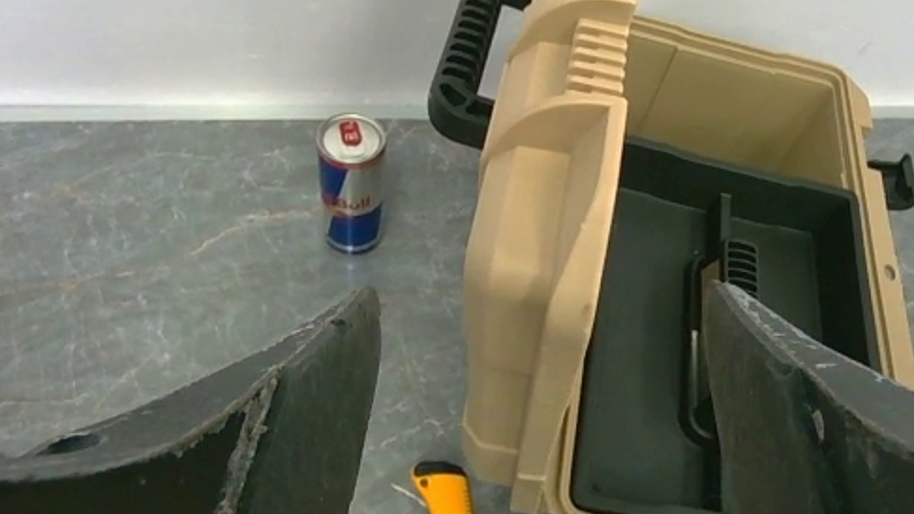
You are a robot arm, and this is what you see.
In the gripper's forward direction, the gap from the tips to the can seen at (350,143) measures 325 millimetres.
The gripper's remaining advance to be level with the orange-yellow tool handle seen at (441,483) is 116 millimetres.
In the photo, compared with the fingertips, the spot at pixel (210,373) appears lower.
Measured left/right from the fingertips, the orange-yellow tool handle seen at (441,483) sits 78 millimetres to the left.
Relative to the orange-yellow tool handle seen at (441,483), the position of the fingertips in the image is higher.
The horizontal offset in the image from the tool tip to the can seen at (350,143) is 151 millimetres to the left.
